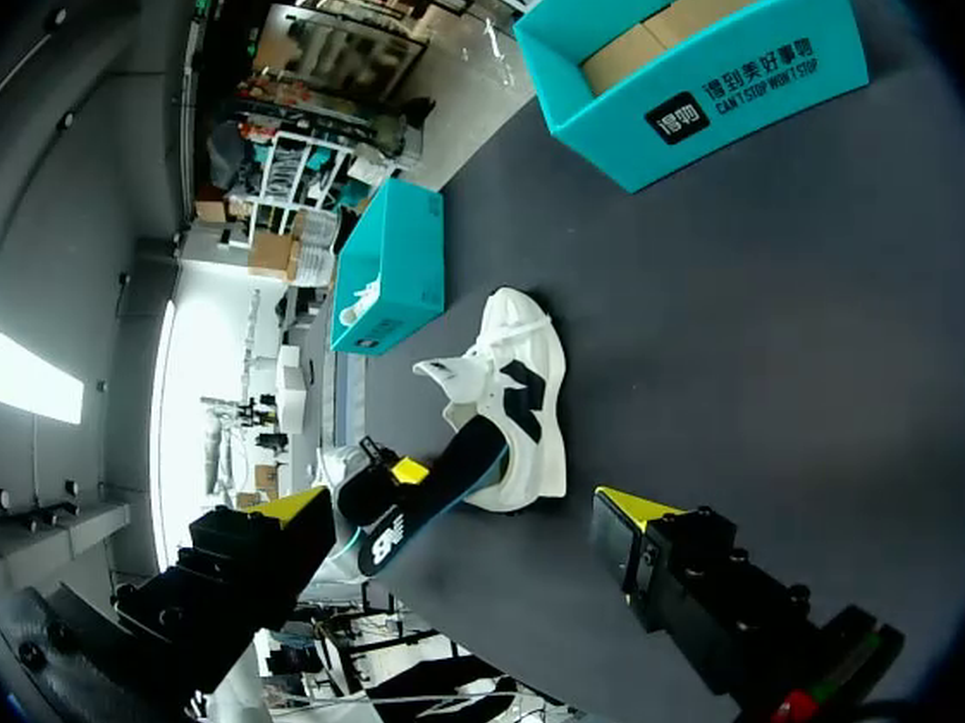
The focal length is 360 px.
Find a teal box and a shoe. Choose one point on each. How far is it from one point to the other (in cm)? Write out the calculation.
Teal box: pixel (396, 243), depth ≈ 66.6 cm
Shoe: pixel (506, 381), depth ≈ 41.5 cm
Offset across the image ≈ 30.9 cm
Depth offset = 66.6 − 41.5 = 25.1 cm
Straight-line distance = √(offset across the image² + depth offset²) = √(30.9² + 25.1²) = 39.8 cm
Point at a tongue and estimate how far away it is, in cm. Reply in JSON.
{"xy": [461, 376], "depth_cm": 39.4}
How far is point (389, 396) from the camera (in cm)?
89.7
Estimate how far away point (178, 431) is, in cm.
346.8
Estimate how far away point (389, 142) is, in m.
2.878
